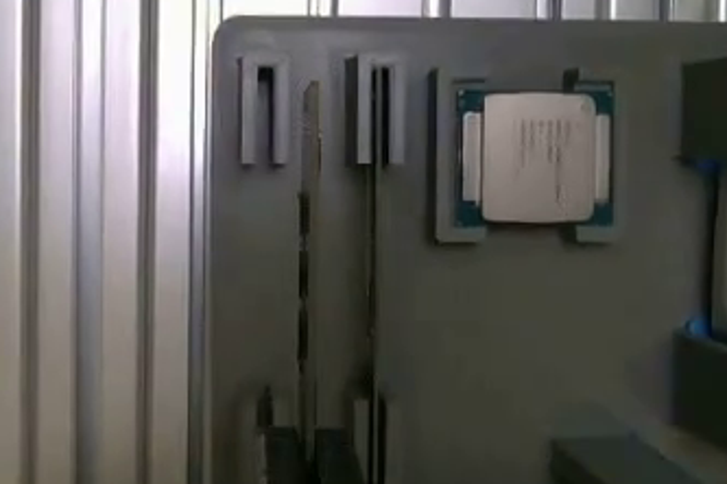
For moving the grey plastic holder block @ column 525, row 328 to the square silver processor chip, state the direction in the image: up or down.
up

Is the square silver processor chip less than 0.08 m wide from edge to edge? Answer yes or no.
yes

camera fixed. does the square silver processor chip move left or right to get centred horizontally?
left

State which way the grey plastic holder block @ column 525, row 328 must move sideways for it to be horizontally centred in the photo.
left

